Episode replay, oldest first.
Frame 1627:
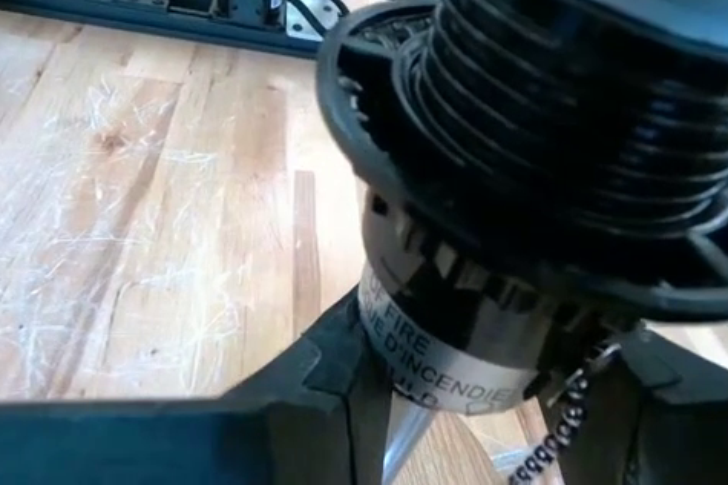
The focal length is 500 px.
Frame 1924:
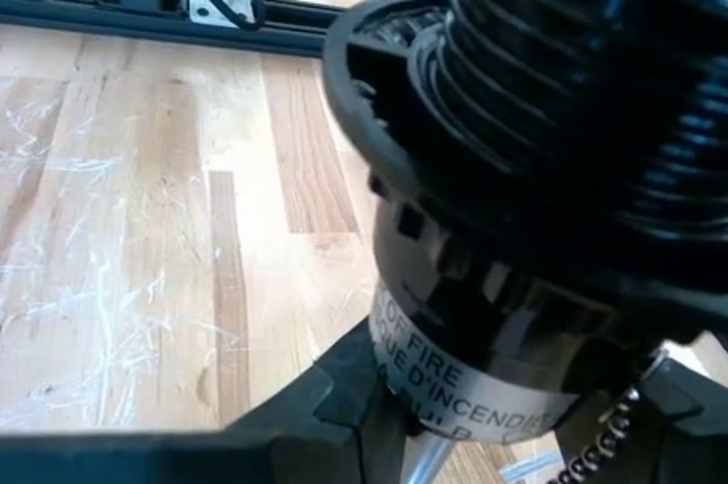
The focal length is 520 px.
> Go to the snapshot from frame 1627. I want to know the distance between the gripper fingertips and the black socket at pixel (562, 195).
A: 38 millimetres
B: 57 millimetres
B
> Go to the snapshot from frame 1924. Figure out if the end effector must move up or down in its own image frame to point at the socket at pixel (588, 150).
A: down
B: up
B
